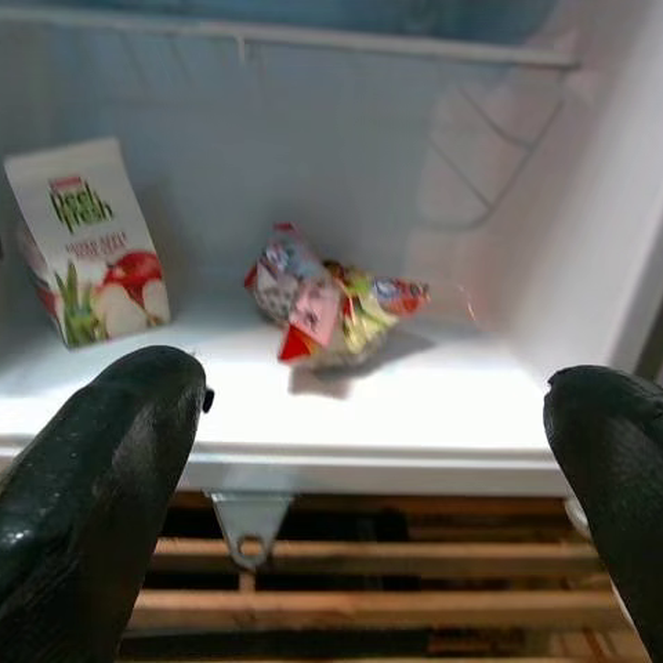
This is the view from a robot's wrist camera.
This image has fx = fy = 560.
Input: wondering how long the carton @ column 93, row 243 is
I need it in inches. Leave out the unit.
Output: 5
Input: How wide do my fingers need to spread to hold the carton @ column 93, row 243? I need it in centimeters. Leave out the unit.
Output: 7
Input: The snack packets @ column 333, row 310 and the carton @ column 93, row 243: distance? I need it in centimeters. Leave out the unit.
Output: 15
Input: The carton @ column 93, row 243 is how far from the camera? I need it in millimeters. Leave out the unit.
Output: 336
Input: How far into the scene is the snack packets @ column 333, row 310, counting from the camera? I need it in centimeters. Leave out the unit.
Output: 32
